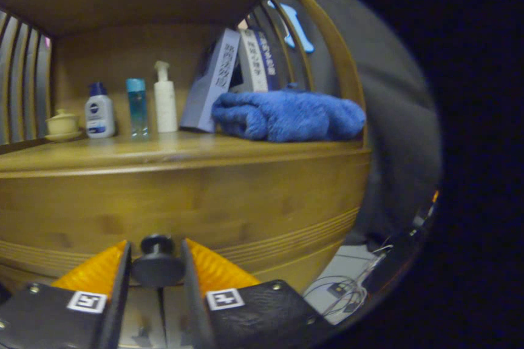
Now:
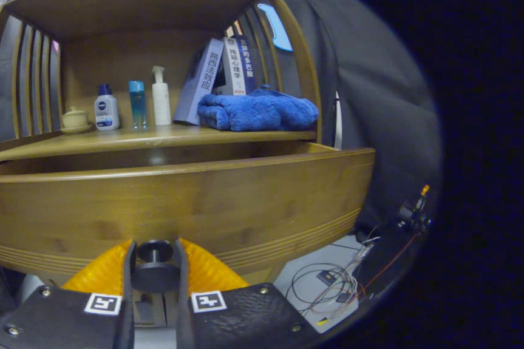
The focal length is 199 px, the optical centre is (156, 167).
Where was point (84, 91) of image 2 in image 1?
[76, 92]
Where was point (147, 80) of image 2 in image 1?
[148, 78]
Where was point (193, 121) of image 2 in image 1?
[206, 127]
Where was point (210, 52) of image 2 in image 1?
[224, 44]
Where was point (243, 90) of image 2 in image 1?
[265, 90]
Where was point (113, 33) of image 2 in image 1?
[110, 27]
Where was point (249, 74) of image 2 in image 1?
[270, 72]
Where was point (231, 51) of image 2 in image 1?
[249, 44]
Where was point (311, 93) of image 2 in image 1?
[354, 93]
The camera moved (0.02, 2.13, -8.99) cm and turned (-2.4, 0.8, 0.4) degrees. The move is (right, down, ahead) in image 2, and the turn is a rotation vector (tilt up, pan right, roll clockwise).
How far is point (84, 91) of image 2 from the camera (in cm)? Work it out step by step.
Match in image 1: (76, 92)
Lens distortion: too large to triangulate
Depth by eye ≈ 54.5 cm
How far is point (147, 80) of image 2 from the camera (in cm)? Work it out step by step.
Match in image 1: (148, 78)
Lens distortion: too large to triangulate
Depth by eye ≈ 53.8 cm
